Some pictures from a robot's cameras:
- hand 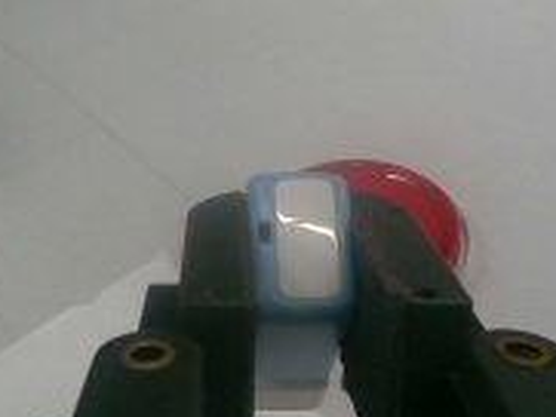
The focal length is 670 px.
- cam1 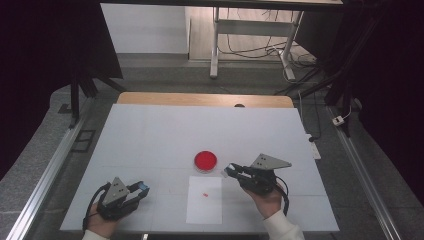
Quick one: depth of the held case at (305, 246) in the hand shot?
It's roughly 9.4 cm from the lens.
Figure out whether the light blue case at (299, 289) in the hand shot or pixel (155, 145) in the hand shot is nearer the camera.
That's the light blue case at (299, 289) in the hand shot.
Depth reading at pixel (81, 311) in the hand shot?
Maybe 24.5 cm.
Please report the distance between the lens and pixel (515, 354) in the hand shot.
It's 7.4 cm away.
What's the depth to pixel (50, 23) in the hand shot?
42.8 cm or so.
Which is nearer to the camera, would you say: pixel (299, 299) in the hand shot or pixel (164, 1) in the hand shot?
Closer: pixel (299, 299) in the hand shot
